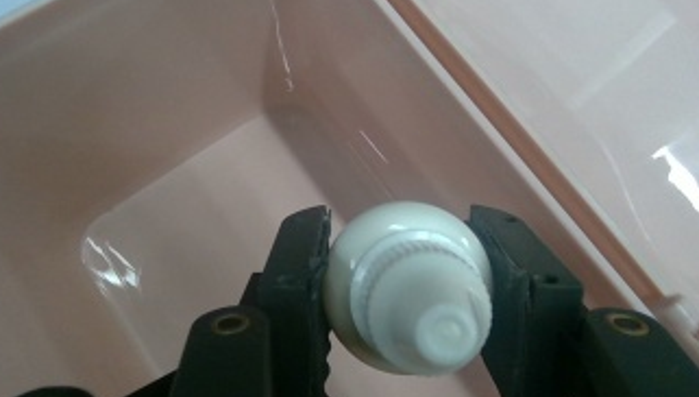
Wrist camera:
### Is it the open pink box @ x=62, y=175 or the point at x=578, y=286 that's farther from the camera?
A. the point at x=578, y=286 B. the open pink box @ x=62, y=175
B

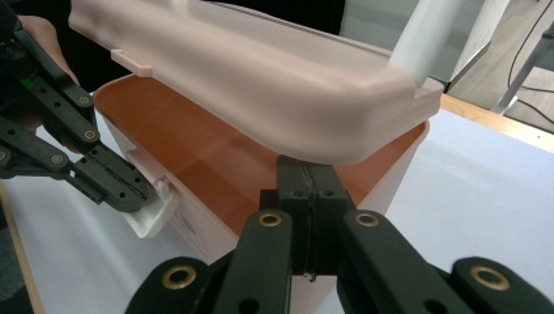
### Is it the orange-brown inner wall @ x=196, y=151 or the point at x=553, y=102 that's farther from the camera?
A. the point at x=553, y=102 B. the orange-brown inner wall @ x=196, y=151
A

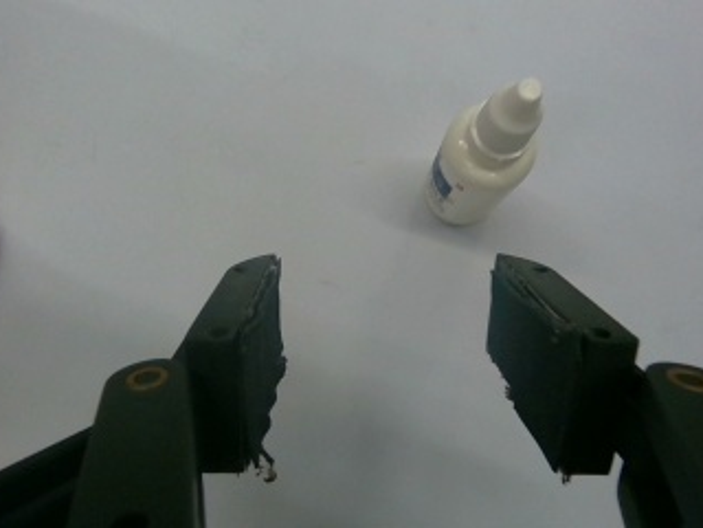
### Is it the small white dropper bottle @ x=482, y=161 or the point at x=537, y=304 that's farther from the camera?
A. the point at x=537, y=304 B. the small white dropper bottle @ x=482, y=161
B

